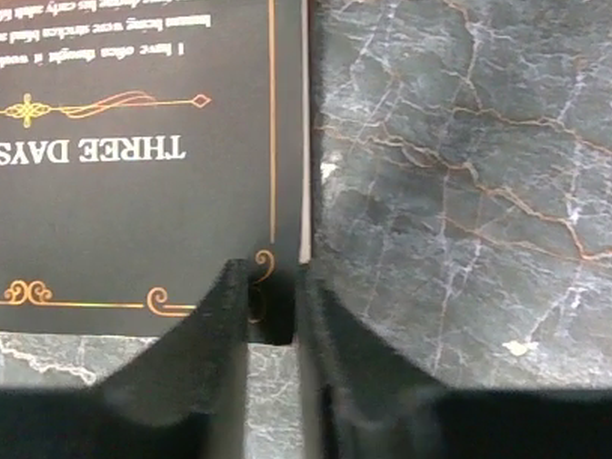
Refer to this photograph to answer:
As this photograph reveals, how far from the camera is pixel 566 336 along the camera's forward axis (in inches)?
5.92

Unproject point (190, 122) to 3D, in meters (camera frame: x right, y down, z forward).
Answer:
(-0.030, -0.027, 0.164)

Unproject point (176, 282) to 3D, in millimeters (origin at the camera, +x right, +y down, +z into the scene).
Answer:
(-33, 13, 164)

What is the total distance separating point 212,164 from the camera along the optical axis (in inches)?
6.41

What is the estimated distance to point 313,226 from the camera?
0.162 metres

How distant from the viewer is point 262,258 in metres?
0.160

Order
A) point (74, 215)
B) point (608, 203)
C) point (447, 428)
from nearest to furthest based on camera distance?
point (447, 428) → point (608, 203) → point (74, 215)

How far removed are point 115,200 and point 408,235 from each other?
75 millimetres

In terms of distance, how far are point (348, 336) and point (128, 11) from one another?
0.369ft

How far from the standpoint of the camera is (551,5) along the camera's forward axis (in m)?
0.152

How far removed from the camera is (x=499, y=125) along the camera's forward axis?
15.4 centimetres

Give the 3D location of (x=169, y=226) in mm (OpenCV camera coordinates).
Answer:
(-35, -1, 165)

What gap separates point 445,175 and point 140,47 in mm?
84

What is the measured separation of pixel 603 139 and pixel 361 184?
0.056 meters

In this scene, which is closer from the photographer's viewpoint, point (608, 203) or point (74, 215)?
point (608, 203)

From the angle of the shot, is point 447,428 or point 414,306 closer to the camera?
point 447,428

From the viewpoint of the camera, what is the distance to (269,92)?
160 millimetres

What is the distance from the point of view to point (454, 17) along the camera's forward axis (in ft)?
0.511

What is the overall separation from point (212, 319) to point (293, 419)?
0.067 meters

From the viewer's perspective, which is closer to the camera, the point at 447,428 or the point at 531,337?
the point at 447,428

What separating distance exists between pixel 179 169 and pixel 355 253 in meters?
0.049

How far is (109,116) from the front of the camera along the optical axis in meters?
0.167

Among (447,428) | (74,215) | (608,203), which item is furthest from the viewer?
(74,215)
